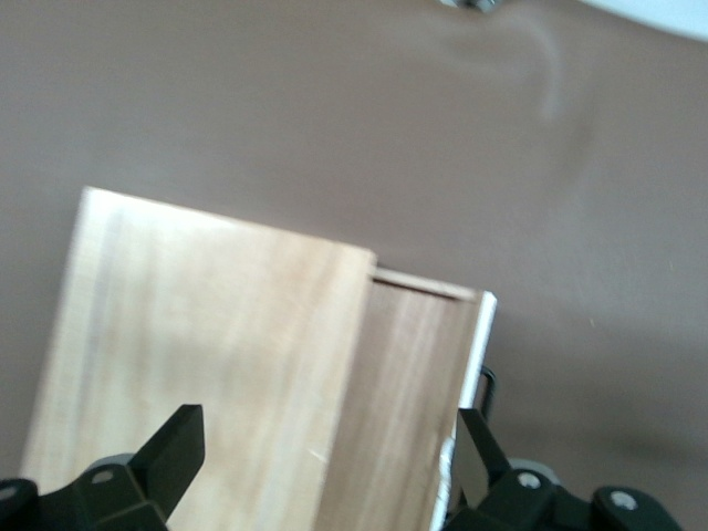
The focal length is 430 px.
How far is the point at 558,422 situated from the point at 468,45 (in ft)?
1.750

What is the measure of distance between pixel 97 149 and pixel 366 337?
1.480 feet

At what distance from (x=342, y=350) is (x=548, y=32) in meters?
0.532

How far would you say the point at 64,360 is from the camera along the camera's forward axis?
37.3cm

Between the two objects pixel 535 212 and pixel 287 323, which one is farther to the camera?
pixel 535 212

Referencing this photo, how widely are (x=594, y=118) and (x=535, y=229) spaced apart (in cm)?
17.5

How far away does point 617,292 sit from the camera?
23.16 inches

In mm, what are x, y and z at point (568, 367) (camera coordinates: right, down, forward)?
(290, 134, 587)

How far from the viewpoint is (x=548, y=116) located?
0.590 meters

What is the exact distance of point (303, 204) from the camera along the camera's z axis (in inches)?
23.07

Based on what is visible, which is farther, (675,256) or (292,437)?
(675,256)

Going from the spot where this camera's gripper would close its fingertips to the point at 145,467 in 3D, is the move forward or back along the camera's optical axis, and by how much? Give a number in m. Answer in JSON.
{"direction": "back", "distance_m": 0.050}

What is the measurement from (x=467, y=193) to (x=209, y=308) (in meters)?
0.379

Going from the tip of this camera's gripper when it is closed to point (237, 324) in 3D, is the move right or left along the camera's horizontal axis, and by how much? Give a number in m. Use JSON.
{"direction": "left", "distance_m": 0.094}

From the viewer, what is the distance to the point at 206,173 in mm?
586

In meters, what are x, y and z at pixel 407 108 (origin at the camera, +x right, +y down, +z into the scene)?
(0.069, -0.221, 0.587)

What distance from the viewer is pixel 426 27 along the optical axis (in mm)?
588

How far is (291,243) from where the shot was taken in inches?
14.72

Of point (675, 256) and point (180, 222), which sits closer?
point (180, 222)

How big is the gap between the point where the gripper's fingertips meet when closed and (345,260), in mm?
221

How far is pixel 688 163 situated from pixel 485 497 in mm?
679

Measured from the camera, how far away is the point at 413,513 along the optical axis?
583 millimetres

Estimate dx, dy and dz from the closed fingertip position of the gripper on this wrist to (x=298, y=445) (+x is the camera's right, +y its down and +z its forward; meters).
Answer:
(-0.042, 0.091, 0.210)

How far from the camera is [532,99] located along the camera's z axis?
0.589m

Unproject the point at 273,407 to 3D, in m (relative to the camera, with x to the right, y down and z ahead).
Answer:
(-0.073, 0.120, 0.374)
